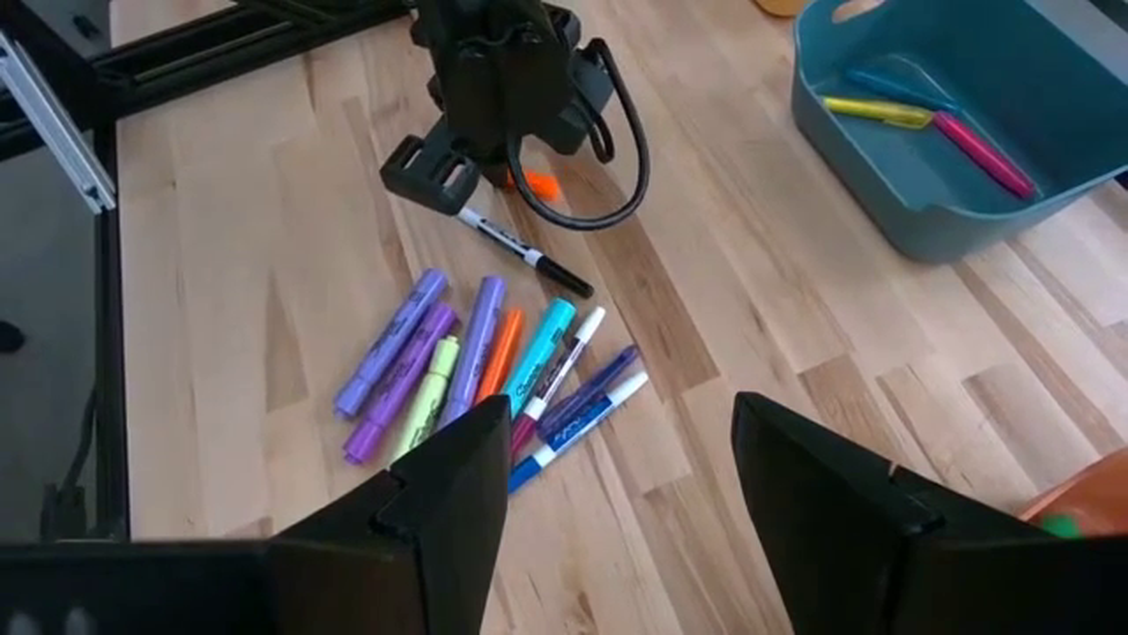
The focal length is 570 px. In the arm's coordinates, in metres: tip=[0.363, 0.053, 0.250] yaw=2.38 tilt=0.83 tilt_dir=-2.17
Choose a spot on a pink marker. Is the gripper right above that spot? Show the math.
Pink marker: pixel (987, 152)
Spot straight below the gripper: (667, 538)
Offset right in the image ≈ 0.250 m
Offset up in the image ≈ 0.258 m
Image right, in the arm's axes = (cos(yaw), sin(yaw)) = (cos(2.38), sin(2.38)) = (-0.724, 0.690)
Image up, in the arm's axes = (-sin(yaw), cos(yaw)) = (-0.690, -0.724)
Move = offset right · image right + offset up · image up = 0.250 · (-0.724, 0.690) + 0.258 · (-0.690, -0.724) = (-0.359, -0.014) m
Goal = tip + move = (0.363, 0.053) + (-0.359, -0.014) = (0.004, 0.039) m
Distance to move = √((-0.359)² + (-0.014)²) = 0.359 m
Lined up (within 0.02 m)? 0.359 ≥ 0.02, so no
